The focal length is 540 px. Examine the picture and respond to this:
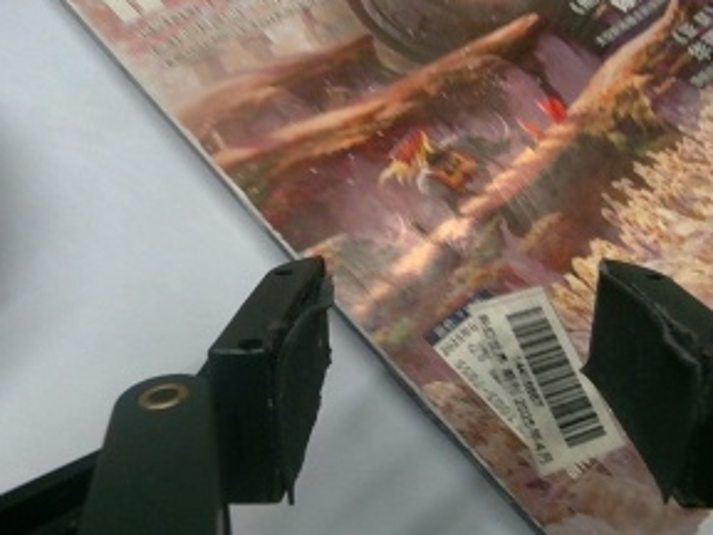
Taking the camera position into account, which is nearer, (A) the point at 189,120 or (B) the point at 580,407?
(B) the point at 580,407

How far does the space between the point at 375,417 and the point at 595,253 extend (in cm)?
7.0

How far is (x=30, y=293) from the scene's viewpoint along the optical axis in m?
0.14

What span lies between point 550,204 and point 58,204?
0.13 meters

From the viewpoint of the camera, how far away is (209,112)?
0.16 m

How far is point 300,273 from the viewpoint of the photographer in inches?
3.63

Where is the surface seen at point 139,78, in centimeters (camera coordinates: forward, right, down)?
(17.3, -6.7, -5.9)

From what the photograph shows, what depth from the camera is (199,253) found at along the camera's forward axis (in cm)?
14.3

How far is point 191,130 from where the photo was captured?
0.16m

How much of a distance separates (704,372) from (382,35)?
0.499ft

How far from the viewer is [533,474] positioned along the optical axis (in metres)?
0.11

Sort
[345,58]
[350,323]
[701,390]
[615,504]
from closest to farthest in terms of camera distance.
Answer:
[701,390], [615,504], [350,323], [345,58]

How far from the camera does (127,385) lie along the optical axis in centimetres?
12.5

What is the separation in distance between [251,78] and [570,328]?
120 mm

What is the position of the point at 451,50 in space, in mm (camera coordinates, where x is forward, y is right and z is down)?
(176, 32, -72)

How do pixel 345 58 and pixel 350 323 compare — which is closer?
pixel 350 323

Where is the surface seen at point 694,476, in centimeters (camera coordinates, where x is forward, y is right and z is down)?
(6.7, 4.5, 2.8)

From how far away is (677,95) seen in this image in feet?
0.54

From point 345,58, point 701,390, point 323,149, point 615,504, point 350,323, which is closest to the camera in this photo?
point 701,390

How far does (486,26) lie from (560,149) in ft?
0.20

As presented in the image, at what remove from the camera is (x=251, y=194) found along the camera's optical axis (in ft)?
0.48

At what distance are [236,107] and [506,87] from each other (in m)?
0.08

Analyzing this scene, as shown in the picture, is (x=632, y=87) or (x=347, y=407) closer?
(x=347, y=407)
